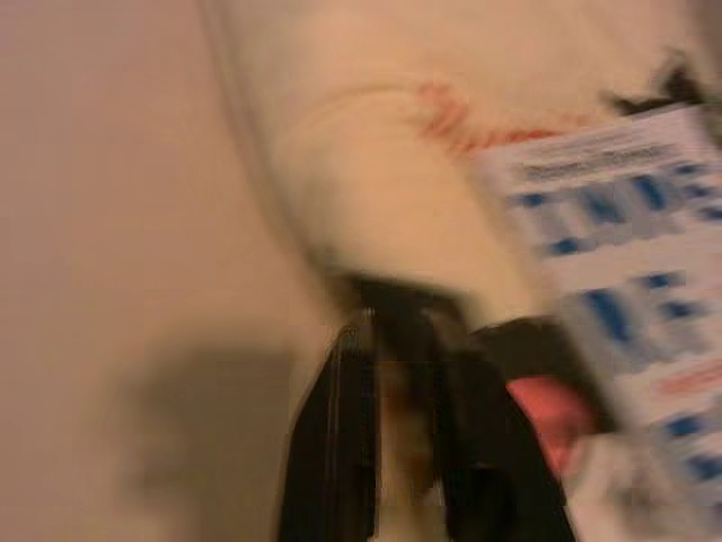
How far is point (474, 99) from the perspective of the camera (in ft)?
0.813

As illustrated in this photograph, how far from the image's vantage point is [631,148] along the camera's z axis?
28.4cm

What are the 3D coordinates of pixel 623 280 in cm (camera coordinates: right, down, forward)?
(13.0, 0.7, 22.7)

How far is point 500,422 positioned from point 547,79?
278 millimetres

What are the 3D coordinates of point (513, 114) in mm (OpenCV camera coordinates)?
(87, -87, 262)

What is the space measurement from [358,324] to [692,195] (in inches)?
10.44

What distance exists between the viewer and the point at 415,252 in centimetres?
19.1

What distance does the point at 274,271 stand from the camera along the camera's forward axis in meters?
0.244

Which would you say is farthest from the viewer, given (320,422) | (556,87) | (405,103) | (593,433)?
(556,87)

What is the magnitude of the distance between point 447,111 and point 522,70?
81 millimetres

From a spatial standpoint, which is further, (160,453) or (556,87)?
(556,87)

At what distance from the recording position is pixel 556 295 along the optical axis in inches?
8.24

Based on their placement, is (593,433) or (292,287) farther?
(292,287)

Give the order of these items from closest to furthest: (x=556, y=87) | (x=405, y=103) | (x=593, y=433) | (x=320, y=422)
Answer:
(x=320, y=422) → (x=593, y=433) → (x=405, y=103) → (x=556, y=87)

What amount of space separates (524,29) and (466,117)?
103 millimetres

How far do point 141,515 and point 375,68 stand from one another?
8.60 inches

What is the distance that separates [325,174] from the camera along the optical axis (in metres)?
0.204

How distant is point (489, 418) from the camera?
7.5cm

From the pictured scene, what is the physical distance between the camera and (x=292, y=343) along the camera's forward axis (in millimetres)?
232

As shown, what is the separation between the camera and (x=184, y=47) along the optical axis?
0.276 meters

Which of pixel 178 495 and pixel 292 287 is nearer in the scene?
pixel 178 495

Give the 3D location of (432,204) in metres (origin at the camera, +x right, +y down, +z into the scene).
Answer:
(0.032, -0.027, 0.205)

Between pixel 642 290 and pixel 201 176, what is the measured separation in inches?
9.20
